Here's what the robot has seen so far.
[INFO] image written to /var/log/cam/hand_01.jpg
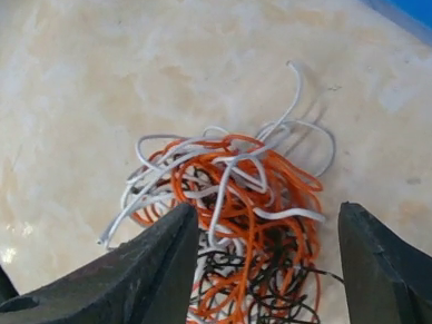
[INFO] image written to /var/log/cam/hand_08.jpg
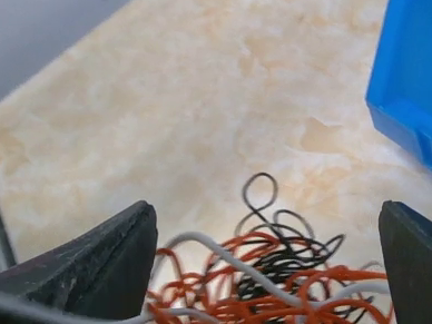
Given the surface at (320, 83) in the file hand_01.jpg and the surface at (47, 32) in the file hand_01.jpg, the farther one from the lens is the surface at (47, 32) in the file hand_01.jpg.
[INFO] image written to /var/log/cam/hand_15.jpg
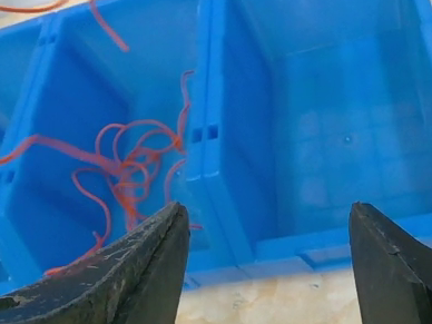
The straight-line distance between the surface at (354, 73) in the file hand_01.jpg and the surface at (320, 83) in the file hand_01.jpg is 2 centimeters.
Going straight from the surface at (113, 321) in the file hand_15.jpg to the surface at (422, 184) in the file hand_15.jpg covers 31 centimeters.
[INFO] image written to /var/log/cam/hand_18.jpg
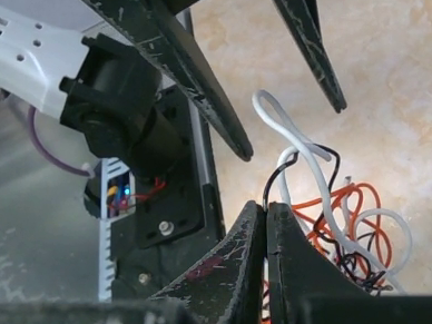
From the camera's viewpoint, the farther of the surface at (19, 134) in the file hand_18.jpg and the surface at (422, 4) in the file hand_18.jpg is the surface at (19, 134) in the file hand_18.jpg.
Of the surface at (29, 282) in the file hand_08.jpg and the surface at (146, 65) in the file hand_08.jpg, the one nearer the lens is the surface at (29, 282) in the file hand_08.jpg.
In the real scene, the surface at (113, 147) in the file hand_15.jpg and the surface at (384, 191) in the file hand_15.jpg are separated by 25 centimeters, point to point.
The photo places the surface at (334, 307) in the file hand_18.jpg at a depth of 3 centimeters.
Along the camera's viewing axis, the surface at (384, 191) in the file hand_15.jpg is 35 centimeters out.
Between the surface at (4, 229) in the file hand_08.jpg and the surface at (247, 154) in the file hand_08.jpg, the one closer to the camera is the surface at (247, 154) in the file hand_08.jpg.
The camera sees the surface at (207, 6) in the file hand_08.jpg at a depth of 50 centimeters.
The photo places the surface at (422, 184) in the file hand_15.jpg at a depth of 34 centimeters.
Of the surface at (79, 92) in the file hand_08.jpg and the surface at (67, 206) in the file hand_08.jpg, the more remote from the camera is the surface at (79, 92) in the file hand_08.jpg.
